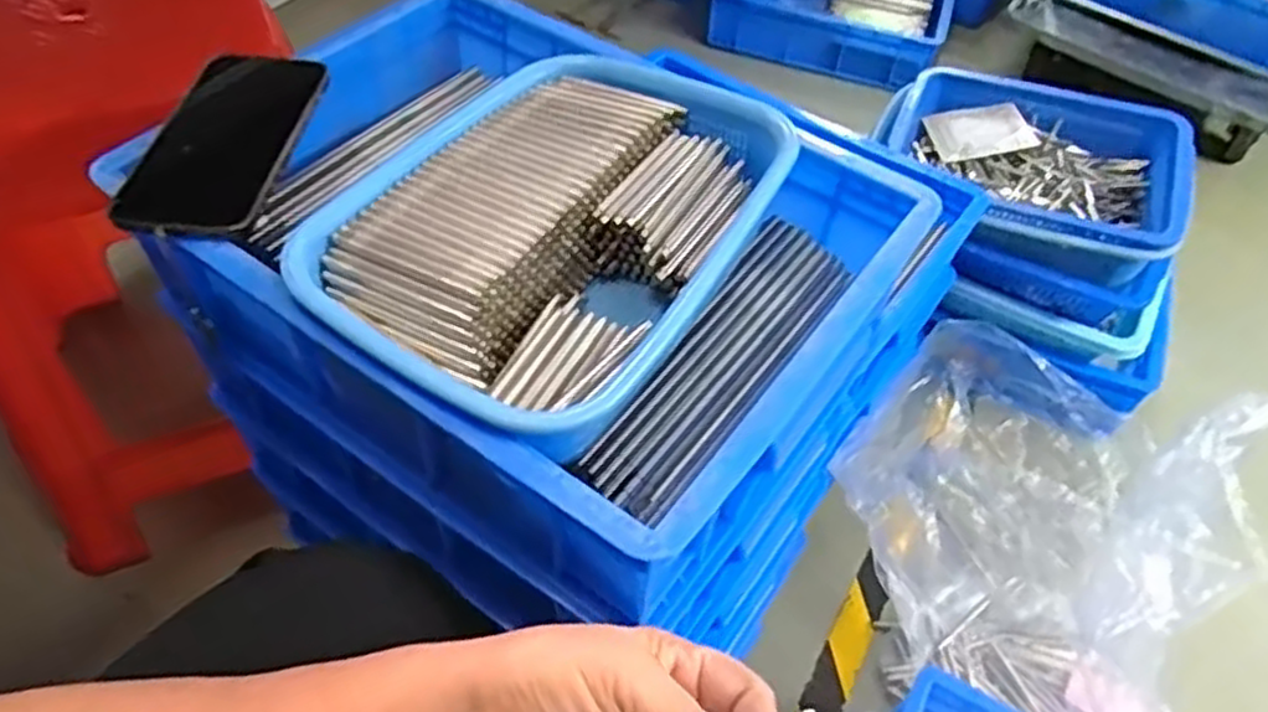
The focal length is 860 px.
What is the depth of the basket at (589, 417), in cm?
50.6
